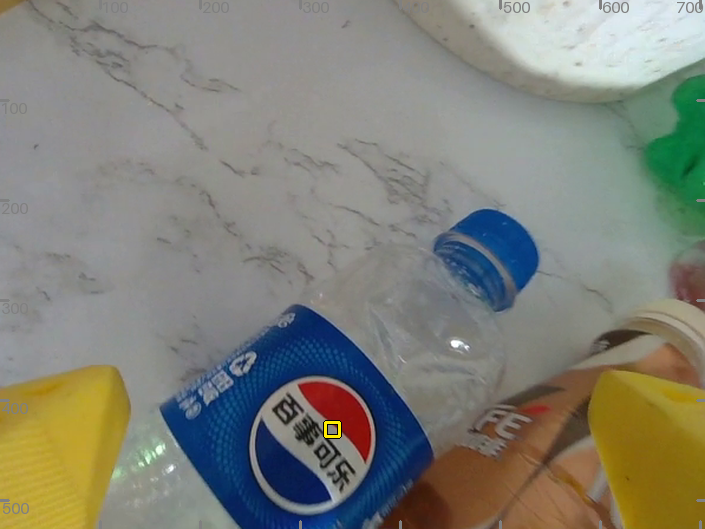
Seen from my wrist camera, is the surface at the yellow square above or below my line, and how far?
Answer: down by 0.8 centimetres
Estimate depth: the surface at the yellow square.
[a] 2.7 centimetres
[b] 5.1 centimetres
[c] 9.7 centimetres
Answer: c
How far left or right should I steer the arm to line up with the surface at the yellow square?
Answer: left by 0.5 centimetres
